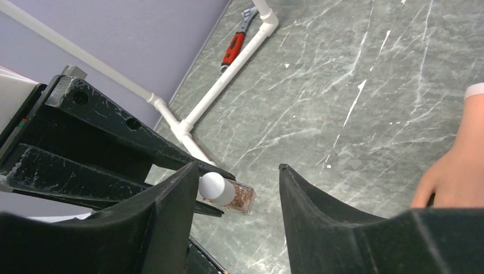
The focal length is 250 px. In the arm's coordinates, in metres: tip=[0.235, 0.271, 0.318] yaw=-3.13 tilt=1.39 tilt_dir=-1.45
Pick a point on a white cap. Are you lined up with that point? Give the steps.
White cap: at (216, 188)
Going straight down, the gripper lands at: (349, 227)
Gap right in the picture: about -0.013 m
Gap up in the picture: about -0.012 m, ignoring height (the point only appears above the landing spot because of the viewpoint)
Picture right, in the arm's axes = (cos(yaw), sin(yaw)) = (cos(-3.13), sin(-3.13)) = (-1.000, -0.012)
Picture up, in the arm's axes = (-sin(yaw), cos(yaw)) = (0.012, -1.000)
Move = gap right * picture right + gap up * picture up = -0.013 * (-1.000, -0.012) + (-0.012) * (0.012, -1.000) = (0.013, 0.012) m
Goal = tip + move = (0.235, 0.271) + (0.013, 0.012) = (0.248, 0.283) m
Length of the move = sqrt(0.013^2 + 0.012^2) = 0.018 m
Lined up (within 0.02 m)? 0.018 < 0.02, so yes
